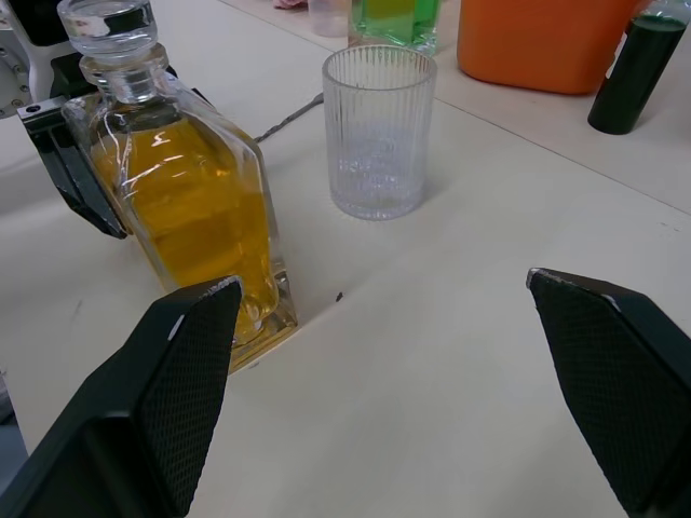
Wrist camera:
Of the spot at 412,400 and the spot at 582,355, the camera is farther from the spot at 412,400.
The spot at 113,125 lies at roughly 15.4 centimetres from the camera.
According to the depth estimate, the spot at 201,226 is 16.4 centimetres from the camera.
